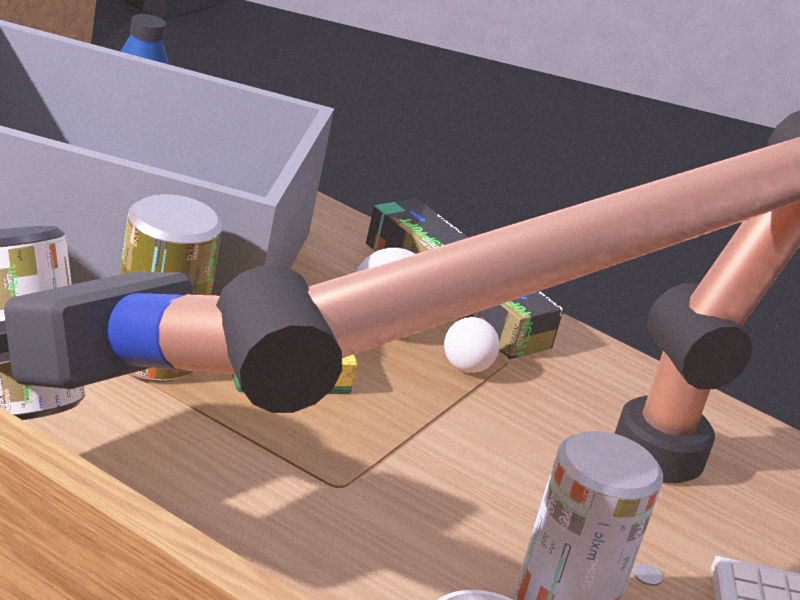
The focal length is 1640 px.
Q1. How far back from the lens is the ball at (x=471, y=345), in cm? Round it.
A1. 125

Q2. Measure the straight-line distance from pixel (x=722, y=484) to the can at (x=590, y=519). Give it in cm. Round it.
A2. 27

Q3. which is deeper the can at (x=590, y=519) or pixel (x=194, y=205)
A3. pixel (x=194, y=205)

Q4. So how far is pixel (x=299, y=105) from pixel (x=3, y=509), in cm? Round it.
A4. 72

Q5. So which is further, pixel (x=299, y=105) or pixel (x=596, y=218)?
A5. pixel (x=299, y=105)

